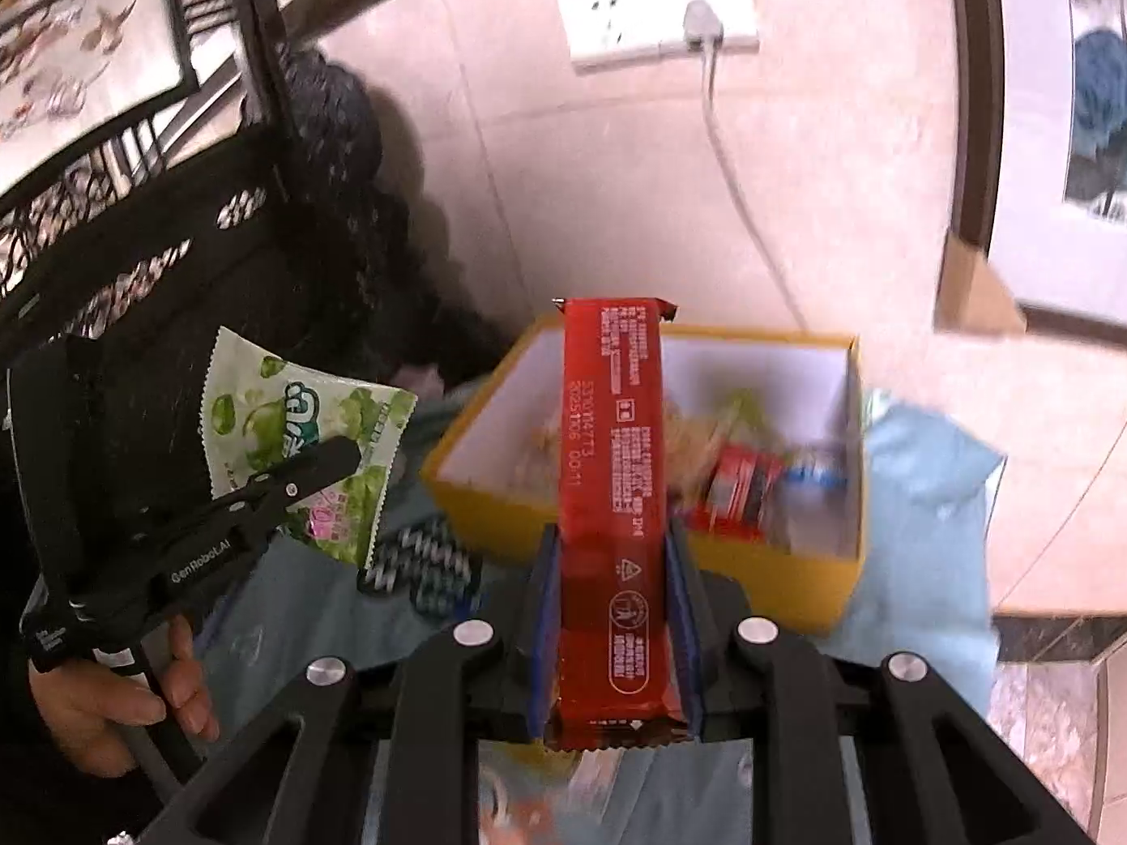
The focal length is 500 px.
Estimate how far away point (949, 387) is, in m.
0.47
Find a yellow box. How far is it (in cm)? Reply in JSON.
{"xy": [804, 377], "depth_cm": 44.5}
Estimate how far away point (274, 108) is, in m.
0.39
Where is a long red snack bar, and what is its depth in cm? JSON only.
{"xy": [615, 684], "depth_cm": 10.1}
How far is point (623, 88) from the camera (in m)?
0.39
